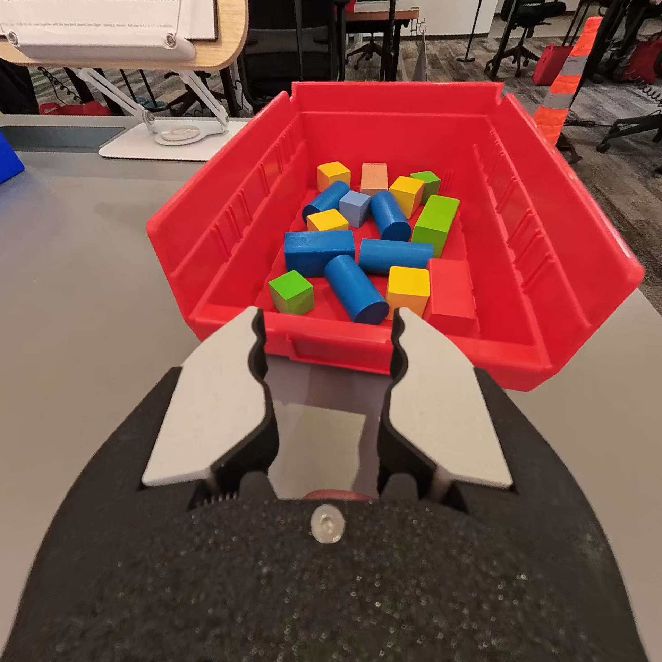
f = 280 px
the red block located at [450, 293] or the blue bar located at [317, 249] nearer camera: red block
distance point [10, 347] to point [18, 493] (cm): 13
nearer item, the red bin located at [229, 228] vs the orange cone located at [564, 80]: red bin
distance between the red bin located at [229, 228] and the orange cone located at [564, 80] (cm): 185
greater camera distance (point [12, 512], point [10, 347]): point [10, 347]
